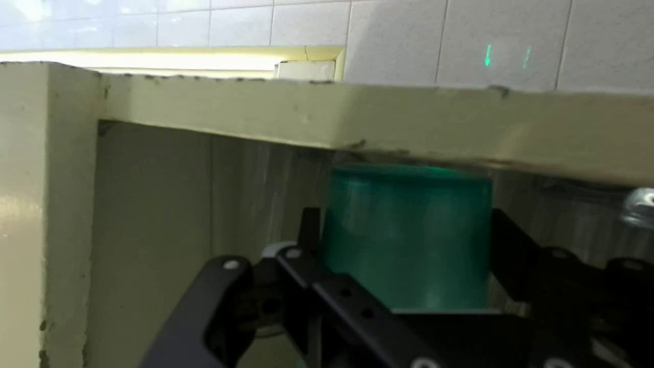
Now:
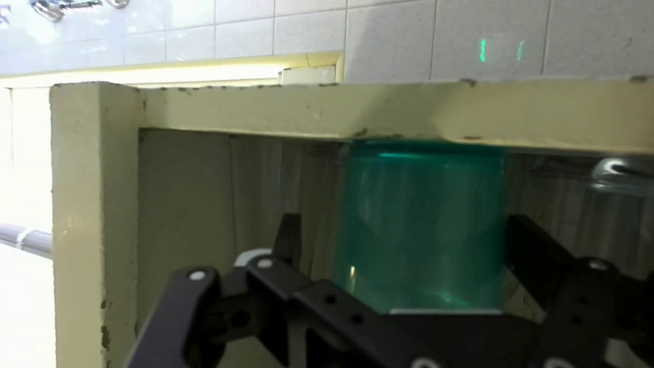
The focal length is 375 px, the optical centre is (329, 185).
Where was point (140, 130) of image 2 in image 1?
[100, 122]
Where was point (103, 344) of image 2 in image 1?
out of view
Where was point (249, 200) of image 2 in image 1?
[230, 204]
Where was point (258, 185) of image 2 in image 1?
[241, 189]
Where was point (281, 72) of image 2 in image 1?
[277, 65]
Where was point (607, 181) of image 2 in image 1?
[641, 215]
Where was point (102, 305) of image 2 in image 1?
[41, 327]
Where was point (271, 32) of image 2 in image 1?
[269, 22]
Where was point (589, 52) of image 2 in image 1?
[609, 63]
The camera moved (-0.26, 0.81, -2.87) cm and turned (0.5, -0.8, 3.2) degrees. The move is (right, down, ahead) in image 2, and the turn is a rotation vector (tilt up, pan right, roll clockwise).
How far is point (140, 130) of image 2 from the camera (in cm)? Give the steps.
In image 1: (100, 122)
Lens distortion: small
Without the rotation = (100, 122) rotated by (-0.5, 0.8, -3.2) degrees = (104, 138)
Shift in x = 104 - 140 = -36 px
Pixels from centre = 104 - 329 = -225 px
Depth = (focal length × move right - pixels from centre × move ahead) / shift = (375 × (-0.26) - (-225) × (-2.87)) / (-36) = (-97.5 - 645.75) / (-36) = -743.25 / (-36) = 20.6 cm
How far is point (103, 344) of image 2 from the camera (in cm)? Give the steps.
In image 1: out of view, so can't triangulate
Depth by eye ≈ 19.9 cm
